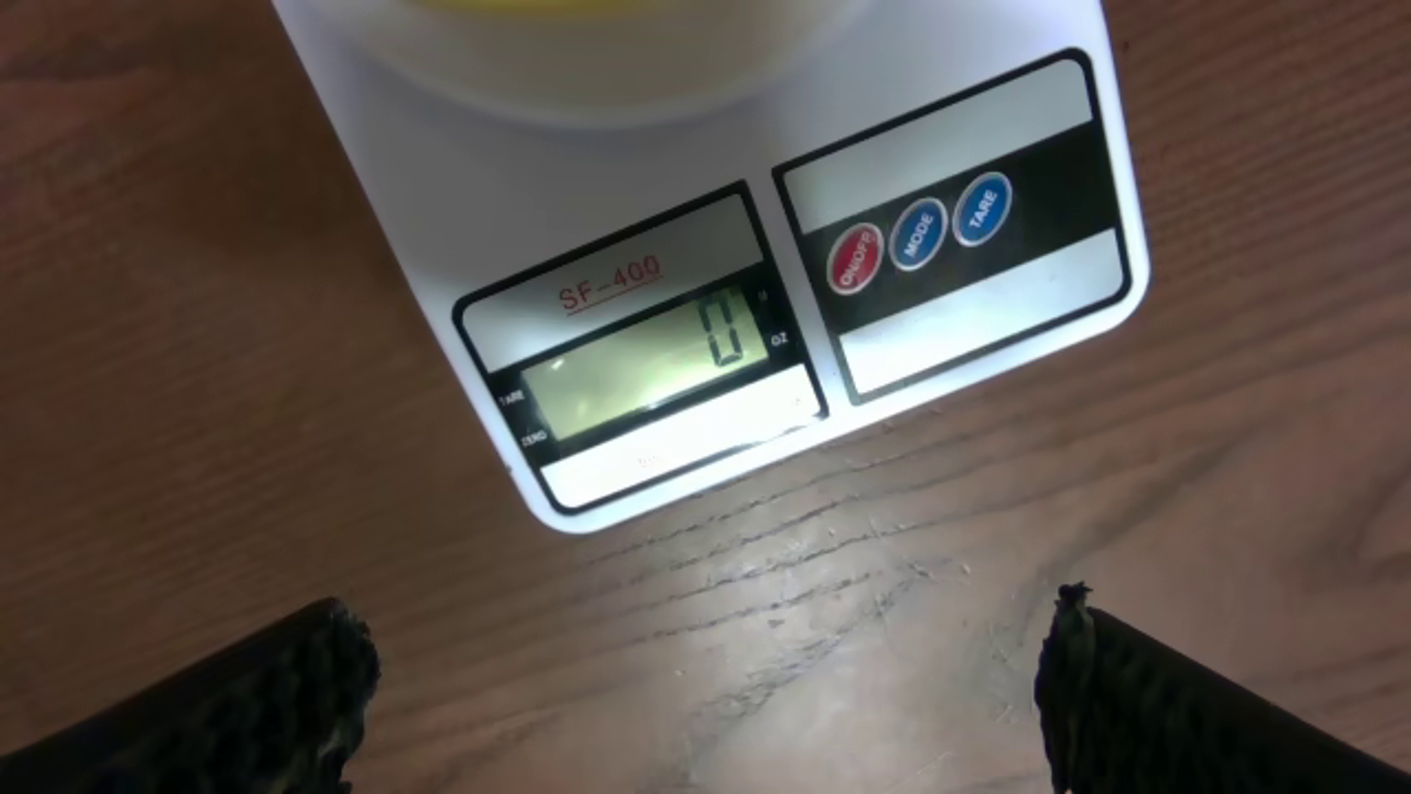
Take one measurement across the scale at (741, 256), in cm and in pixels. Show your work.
Actual size ≈ 16.1 cm
Edges: (402, 266), (1147, 266)
Size in pixels = 1147 - 402 = 745 px
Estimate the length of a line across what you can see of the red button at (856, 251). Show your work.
Actual size ≈ 1.4 cm
Edges: (856, 226), (856, 292)
Size in pixels = 292 - 226 = 66 px
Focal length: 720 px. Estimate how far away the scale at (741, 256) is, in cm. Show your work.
Distance = focal length × actual size / size in pixels = 720 × 16.1 / 745 = 15.6 cm
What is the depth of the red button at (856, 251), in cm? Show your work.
Distance = focal length × actual size / size in pixels = 720 × 1.4 / 66 = 15.3 cm
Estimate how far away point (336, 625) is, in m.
0.092
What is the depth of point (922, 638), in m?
0.194
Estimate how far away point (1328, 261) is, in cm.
17.5
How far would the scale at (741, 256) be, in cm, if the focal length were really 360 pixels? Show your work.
Distance = focal length × actual size / size in pixels = 360 × 16.1 / 745 = 7.8 cm
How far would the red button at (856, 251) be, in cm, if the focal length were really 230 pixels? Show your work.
Distance = focal length × actual size / size in pixels = 230 × 1.4 / 66 = 4.9 cm
